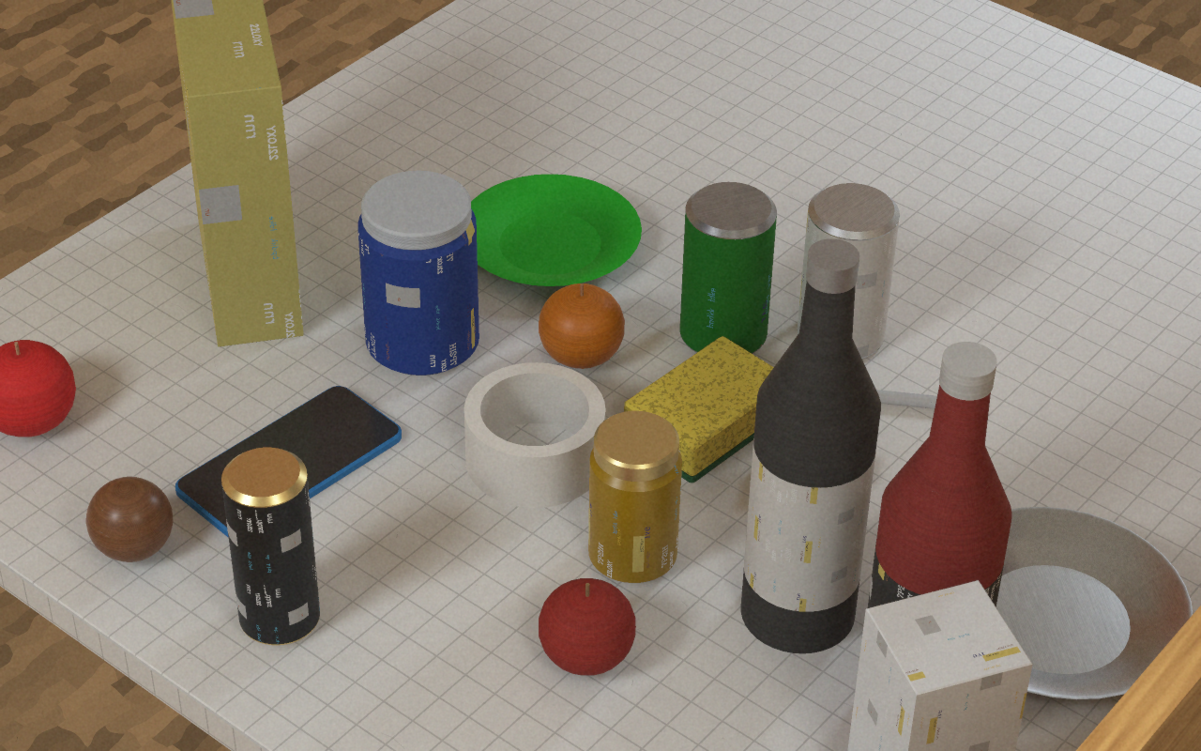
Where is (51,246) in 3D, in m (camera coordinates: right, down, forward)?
(-0.764, -0.179, 3.271)

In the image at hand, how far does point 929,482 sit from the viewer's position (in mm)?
1336

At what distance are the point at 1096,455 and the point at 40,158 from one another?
2133mm

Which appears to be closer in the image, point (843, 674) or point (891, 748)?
point (891, 748)

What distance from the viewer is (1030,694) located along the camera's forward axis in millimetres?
1511

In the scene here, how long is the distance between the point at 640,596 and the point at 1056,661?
27.6 centimetres

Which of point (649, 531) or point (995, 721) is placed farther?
point (649, 531)

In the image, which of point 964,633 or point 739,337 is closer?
point 964,633

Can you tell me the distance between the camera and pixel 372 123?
1.976 meters

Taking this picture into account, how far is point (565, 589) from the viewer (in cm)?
150.0

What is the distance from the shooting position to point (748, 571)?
1.522 metres

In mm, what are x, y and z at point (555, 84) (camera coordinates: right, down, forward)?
(-38, -251, 2024)

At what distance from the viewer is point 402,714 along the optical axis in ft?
4.891

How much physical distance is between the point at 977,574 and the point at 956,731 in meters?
0.103

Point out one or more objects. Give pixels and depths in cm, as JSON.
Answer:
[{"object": "phone", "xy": [310, 433], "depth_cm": 167.5}]

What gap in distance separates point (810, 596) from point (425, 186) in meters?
0.424

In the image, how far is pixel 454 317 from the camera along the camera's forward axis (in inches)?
67.08

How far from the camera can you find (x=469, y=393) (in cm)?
164.9
